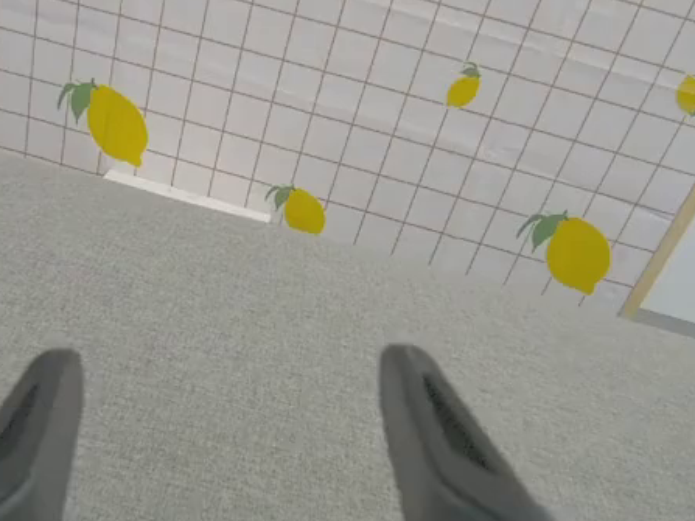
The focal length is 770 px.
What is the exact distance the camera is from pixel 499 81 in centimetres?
92.9

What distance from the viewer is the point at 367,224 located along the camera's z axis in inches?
39.80

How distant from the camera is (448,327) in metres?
0.396

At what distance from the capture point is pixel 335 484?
0.263 m

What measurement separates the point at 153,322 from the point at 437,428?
0.245m

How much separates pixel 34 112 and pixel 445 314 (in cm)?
73.8

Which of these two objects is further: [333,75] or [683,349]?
[333,75]

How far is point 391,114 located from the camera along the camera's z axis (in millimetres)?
947

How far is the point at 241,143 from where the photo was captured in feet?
3.163

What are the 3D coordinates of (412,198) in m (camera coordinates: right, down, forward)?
(0.078, -0.078, 0.995)

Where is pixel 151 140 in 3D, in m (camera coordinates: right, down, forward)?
(-0.250, -0.156, 0.964)

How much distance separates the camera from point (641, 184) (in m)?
0.986

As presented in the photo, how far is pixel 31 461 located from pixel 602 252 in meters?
1.007

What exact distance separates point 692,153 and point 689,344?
1.793 ft

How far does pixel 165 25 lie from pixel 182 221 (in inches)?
21.60

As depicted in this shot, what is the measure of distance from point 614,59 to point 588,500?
2.366 ft

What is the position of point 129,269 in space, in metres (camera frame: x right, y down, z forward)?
(-0.102, 0.004, 0.350)

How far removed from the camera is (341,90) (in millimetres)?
932

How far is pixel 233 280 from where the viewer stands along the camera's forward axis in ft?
1.219
